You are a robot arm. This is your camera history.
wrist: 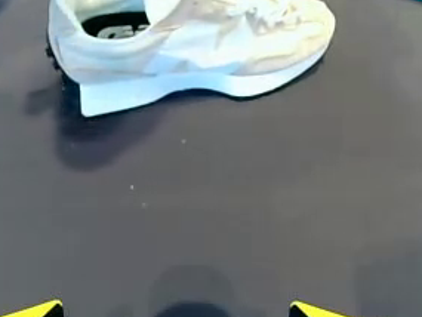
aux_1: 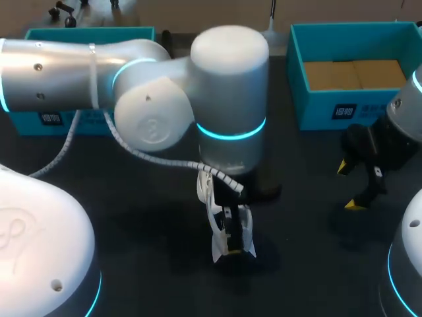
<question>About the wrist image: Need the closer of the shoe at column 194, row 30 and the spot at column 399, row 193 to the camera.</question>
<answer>The shoe at column 194, row 30</answer>
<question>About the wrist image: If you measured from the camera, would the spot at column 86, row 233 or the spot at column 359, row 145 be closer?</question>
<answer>The spot at column 86, row 233</answer>
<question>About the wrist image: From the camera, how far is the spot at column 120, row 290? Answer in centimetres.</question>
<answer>22.5 centimetres</answer>
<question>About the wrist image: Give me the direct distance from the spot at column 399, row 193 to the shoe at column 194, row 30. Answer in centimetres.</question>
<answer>24.4 centimetres</answer>
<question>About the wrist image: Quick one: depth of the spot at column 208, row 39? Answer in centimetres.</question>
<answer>24.1 centimetres</answer>
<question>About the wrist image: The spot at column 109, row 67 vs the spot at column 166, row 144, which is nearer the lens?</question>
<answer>The spot at column 109, row 67</answer>
